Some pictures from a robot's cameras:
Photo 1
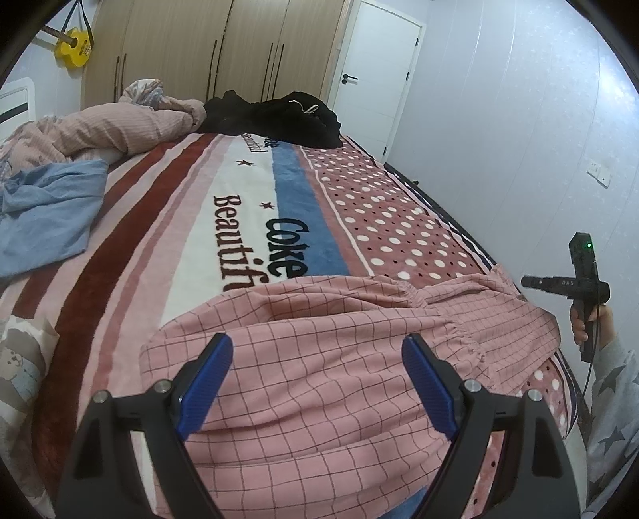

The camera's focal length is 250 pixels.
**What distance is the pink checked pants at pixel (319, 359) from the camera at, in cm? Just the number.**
17.2

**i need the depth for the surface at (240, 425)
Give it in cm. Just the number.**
12.4

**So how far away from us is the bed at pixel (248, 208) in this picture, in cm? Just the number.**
40.5

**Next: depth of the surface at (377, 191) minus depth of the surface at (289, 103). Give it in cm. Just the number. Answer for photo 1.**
-17.0

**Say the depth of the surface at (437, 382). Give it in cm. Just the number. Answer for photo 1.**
7.6

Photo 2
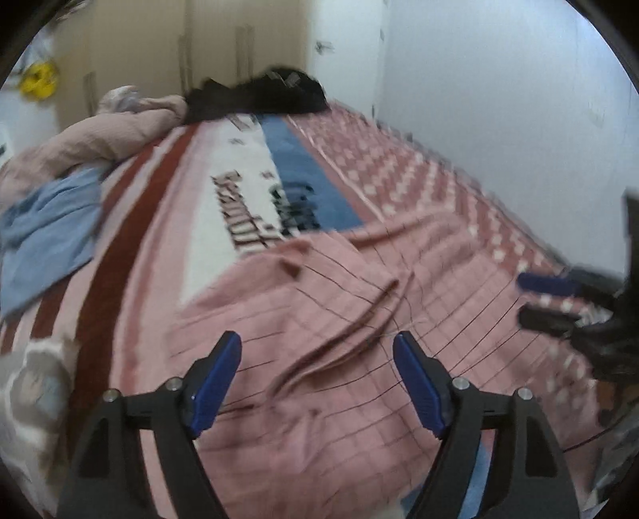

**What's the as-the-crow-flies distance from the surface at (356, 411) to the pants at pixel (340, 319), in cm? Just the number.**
5.9

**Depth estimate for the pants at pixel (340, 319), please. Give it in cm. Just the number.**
14.6

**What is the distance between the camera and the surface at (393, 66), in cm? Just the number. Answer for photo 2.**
183.9

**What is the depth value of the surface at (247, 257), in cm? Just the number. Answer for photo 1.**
30.9

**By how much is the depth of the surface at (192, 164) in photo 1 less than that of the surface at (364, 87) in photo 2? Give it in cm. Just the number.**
162.7

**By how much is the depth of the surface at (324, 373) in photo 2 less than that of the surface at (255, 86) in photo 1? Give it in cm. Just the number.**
129.7

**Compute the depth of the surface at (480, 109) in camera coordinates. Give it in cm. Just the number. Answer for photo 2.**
120.4

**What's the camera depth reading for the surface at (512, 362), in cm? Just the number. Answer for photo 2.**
13.9

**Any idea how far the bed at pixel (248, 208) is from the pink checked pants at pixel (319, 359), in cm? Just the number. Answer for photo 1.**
31.4

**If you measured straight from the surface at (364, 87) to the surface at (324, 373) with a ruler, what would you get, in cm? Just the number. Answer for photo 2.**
296.4

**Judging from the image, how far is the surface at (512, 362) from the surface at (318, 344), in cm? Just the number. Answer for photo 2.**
15.9

